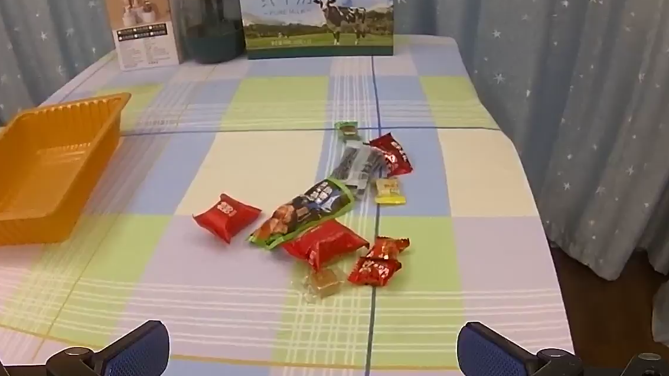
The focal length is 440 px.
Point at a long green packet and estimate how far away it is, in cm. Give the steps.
Location: (329, 198)
Edges: (249, 241), (347, 188)
Apparent span = √((347 - 249)² + (241 - 188)²) = 111 px
Physical span ≈ 11.2 cm
Distance from the camera = focal length × physical span / apparent span = 440 × 11.2 / 111 = 44.4 cm
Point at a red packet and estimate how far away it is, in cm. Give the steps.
Location: (227, 217)
Edges: (217, 203), (240, 230)
Apparent span = √((240 - 217)² + (230 - 203)²) = 35 px
Physical span ≈ 3.5 cm
Distance from the camera = focal length × physical span / apparent span = 440 × 3.5 / 35 = 44.0 cm
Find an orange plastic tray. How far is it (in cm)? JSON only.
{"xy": [27, 190], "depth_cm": 52.5}
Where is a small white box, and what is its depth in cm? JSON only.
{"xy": [142, 4], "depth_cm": 71.9}
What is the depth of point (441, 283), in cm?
36.7
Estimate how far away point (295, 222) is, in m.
0.42
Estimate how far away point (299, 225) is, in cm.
42.1
